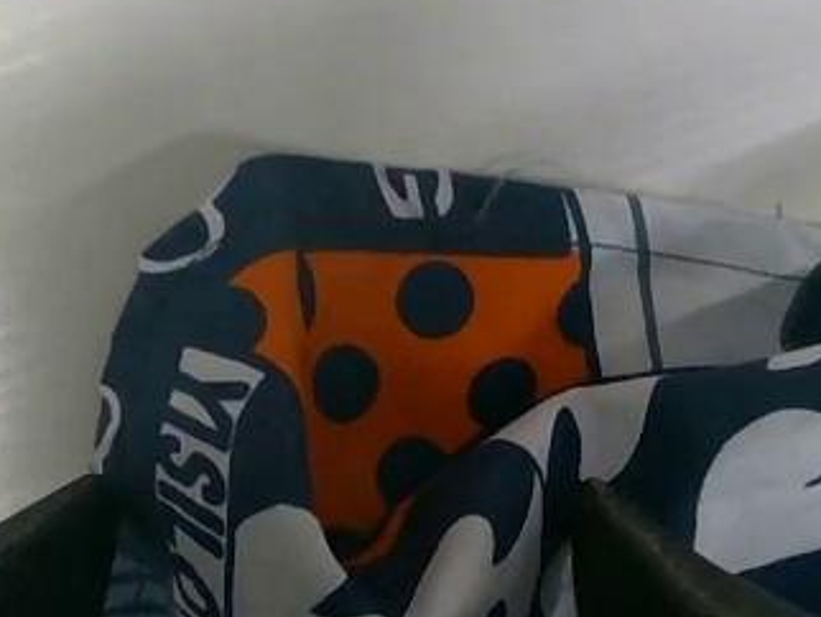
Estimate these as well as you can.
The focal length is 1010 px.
Q: Forward distance along the gripper's axis, fingertips to the fabric at pixel (373, 370)? Roughly is fine. Answer in a sentence.
A: To be level with the fabric at pixel (373, 370), the gripper must still advance 10 millimeters.
Q: Could you tell me how far to the left or right the fabric at pixel (373, 370) is from the fingers? Roughly is fine. Answer in a sentence.
A: Relative to the jaws, the side-to-side position of the fabric at pixel (373, 370) is 5 millimeters right.
